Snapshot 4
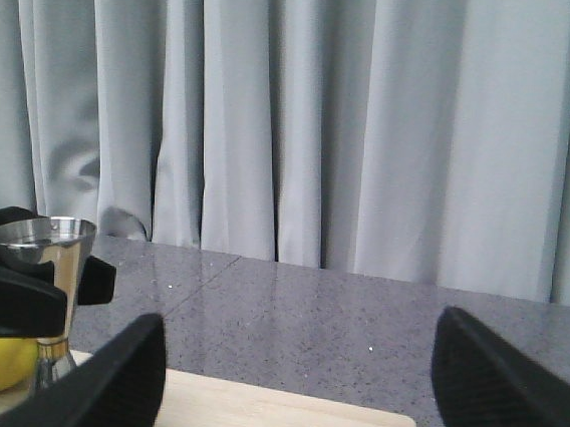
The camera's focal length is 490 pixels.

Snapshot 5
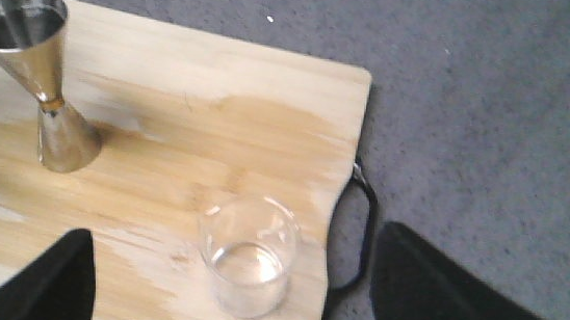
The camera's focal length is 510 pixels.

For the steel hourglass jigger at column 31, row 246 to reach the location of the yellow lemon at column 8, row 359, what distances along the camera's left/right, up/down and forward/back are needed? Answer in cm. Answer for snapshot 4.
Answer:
left: 8.2 centimeters; down: 8.6 centimeters; forward: 12.0 centimeters
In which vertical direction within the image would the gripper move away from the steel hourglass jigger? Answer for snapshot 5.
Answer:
down
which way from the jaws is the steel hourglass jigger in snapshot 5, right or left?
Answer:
left
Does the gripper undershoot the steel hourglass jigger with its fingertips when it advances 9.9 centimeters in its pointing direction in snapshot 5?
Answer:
yes
